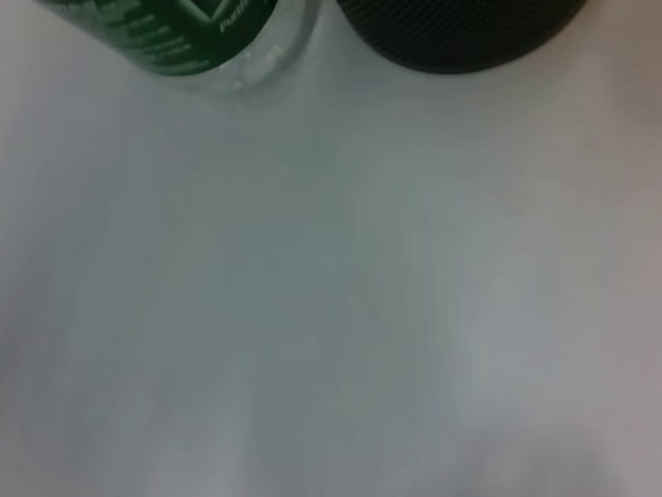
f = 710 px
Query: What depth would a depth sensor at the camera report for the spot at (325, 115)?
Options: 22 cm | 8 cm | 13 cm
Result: 22 cm
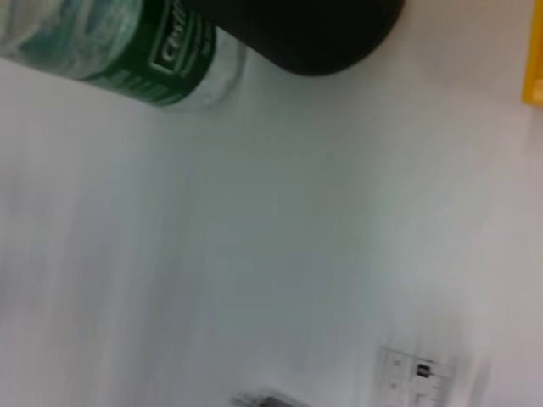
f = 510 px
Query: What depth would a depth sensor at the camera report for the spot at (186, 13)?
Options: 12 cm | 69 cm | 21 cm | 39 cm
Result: 21 cm
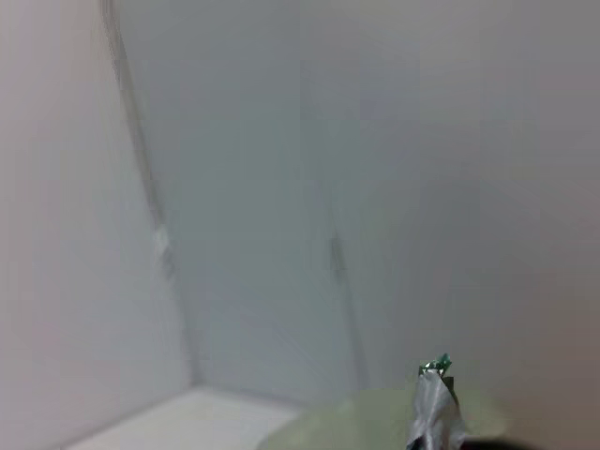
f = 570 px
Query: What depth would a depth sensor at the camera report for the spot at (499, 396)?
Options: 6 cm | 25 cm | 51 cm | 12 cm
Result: 51 cm
